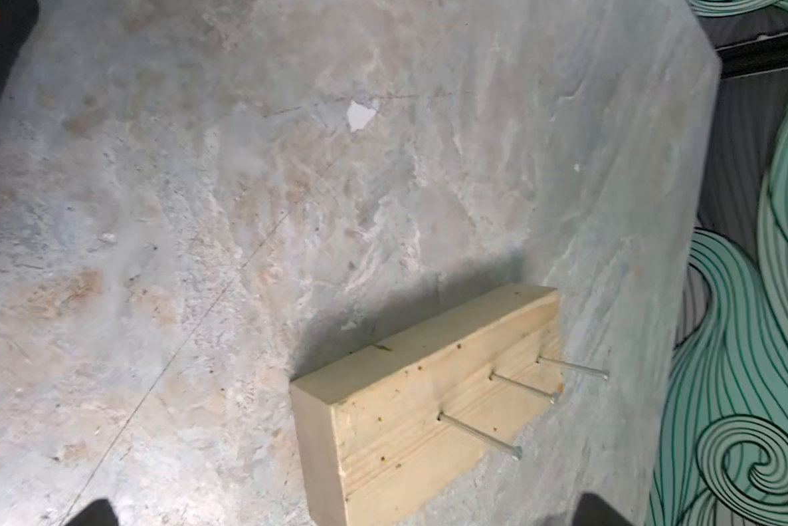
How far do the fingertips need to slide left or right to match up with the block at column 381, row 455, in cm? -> right by 1.9 cm
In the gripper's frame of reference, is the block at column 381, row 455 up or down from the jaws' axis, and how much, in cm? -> down by 9.8 cm
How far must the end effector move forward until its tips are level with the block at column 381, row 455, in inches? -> 3.8 in
